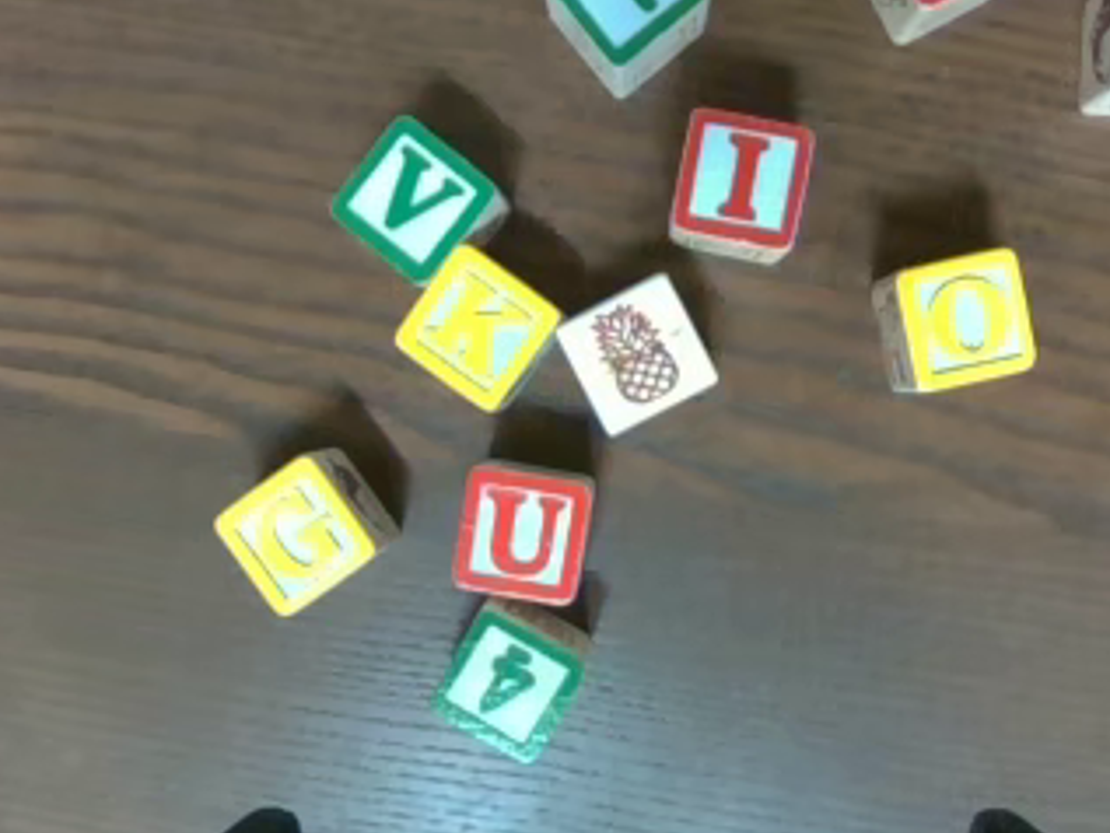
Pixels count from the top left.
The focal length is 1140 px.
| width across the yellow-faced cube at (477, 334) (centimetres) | 3.0 |
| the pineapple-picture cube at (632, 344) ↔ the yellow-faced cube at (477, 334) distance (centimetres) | 3.7 |
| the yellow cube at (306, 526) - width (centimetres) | 3.6 |
